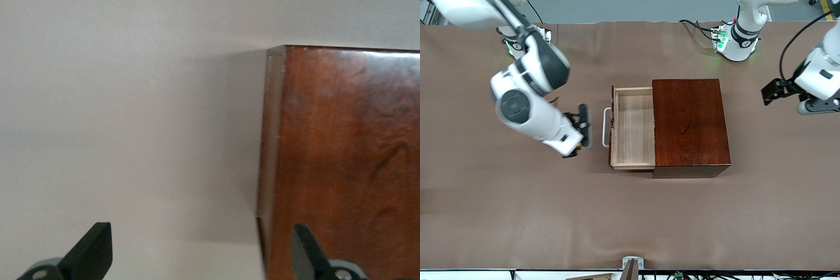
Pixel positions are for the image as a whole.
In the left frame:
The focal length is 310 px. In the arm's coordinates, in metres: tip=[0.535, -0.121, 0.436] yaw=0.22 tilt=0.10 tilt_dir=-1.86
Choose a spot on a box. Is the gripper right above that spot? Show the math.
Box: pixel (367, 168)
Spot straight below the gripper: (226, 115)
Gap right in the picture ≈ 0.187 m
Gap up in the picture ≈ -0.038 m
Picture right, in the arm's axes = (cos(yaw), sin(yaw)) = (cos(0.22), sin(0.22)) = (0.976, 0.218)
Picture up, in the arm's axes = (-sin(yaw), cos(yaw)) = (-0.218, 0.976)
Move = gap right * picture right + gap up * picture up = 0.187 * (0.976, 0.218) + (-0.038) * (-0.218, 0.976) = (0.191, 0.004) m
Goal = tip + move = (0.535, -0.121) + (0.191, 0.004) = (0.726, -0.117) m
Distance to move = sqrt(0.191^2 + 0.004^2) = 0.191 m
Lined up (within 0.02 m)? 0.191 >= 0.02, so no
